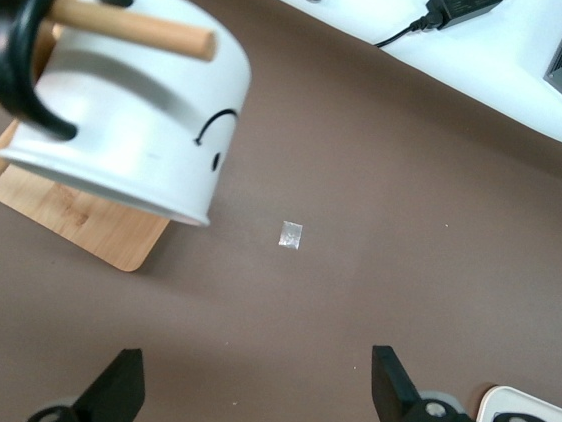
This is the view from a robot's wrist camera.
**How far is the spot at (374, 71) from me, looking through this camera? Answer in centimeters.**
51.8 centimeters.

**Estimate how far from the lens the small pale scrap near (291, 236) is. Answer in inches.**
18.2 inches.

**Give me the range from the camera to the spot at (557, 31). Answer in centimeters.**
62.1 centimeters.

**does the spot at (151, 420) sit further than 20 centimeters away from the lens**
Yep.

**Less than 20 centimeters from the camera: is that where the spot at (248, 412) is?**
Nope.

